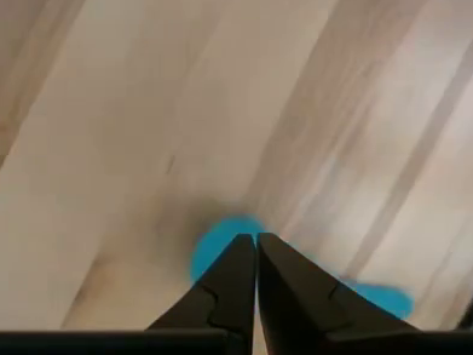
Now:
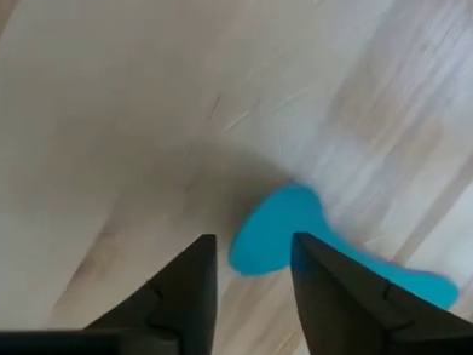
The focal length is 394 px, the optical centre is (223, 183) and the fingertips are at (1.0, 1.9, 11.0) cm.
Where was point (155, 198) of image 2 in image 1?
[131, 238]
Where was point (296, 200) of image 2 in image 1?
[247, 229]
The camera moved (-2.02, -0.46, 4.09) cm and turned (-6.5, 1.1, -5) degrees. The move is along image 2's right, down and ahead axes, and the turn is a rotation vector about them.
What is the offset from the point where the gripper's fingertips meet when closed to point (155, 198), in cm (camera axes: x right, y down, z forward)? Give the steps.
In image 1: (131, 238)
Lens distortion: small
With the camera's turn undone = (131, 238) rotated by (6.5, -1.1, 5) degrees = (121, 185)
Shift in x = 121 − 155 = -34 px
Pixels from centre = 121 − 223 = -102 px
Depth = (focal length × move right − pixels from centre × move ahead) / shift = (394 × (-2.02) − (-102) × 4.09) / (-34) = (-795.88 − (-417.18)) / (-34) = -378.7 / (-34) = 11.1 cm
Right of the camera = (x − centre x) × depth / focal length = (155 − 223) × 11.1 / 394 = -1.9 cm
Down from the camera = (y − centre y) × depth / focal length = (198 − 183) × 11.1 / 394 = 0.4 cm
From the fingertips = (right, down, depth) − fingertips = (-1.9, 0.4, 11.1) − (1.0, 1.9, 11.0) = (-2.9, -1.5, 0.1) cm
Is that point where the fingertips would close? maybe
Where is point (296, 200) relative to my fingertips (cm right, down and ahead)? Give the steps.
In image 1: (247, 229)
Lens distortion: small
With the camera's turn undone = (247, 229) rotated by (6.5, -1.1, 5) degrees = (237, 186)
Shift in x = 237 − 296 = -59 px
Pixels from centre = 237 − 223 = 14 px
Depth = (focal length × move right − pixels from centre × move ahead) / shift = (394 × (-2.02) − 14 × 4.09) / (-59) = (-795.88 − 57.26) / (-59) = -853.14 / (-59) = 14.5 cm
Right of the camera = (x − centre x) × depth / focal length = (296 − 223) × 14.5 / 394 = 2.7 cm
Down from the camera = (y − centre y) × depth / focal length = (200 − 183) × 14.5 / 394 = 0.6 cm
From the fingertips = (right, down, depth) − fingertips = (2.7, 0.6, 14.5) − (1.0, 1.9, 11.0) = (1.7, -1.3, 3.5) cm
Is that point where the fingertips would close? no
